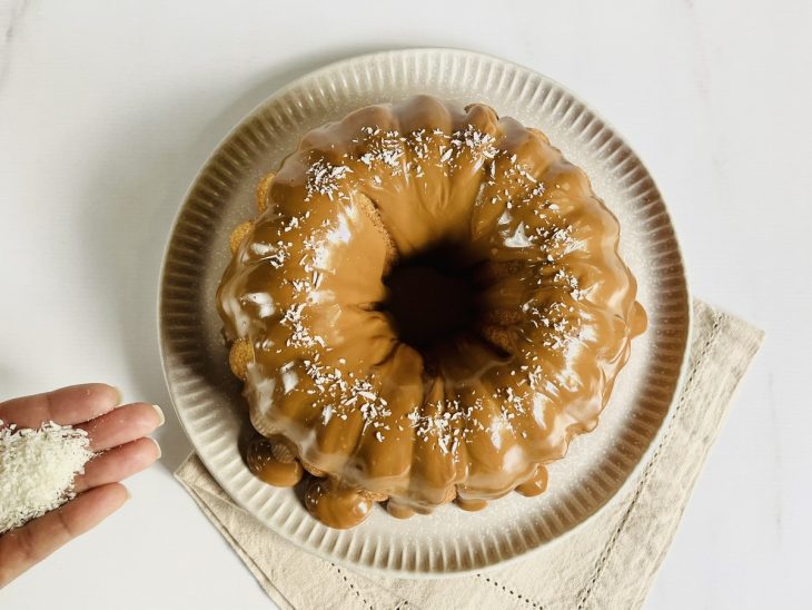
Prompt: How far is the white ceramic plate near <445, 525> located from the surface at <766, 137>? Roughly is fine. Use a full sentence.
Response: Measured in 3D, the distance from the white ceramic plate near <445, 525> to the surface at <766, 137> is 29 cm.

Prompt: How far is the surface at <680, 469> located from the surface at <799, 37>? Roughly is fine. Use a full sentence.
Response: Measured in 3D, the distance from the surface at <680, 469> to the surface at <799, 37> is 26 cm.

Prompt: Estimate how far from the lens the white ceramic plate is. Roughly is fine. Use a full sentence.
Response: The z-distance from the camera to the white ceramic plate is 58 cm.

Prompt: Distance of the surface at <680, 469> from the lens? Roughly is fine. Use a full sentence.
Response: The surface at <680, 469> lies at roughly 61 cm from the camera.

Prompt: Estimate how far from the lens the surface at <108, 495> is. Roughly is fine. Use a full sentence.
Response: The surface at <108, 495> appears at a camera distance of 57 cm.

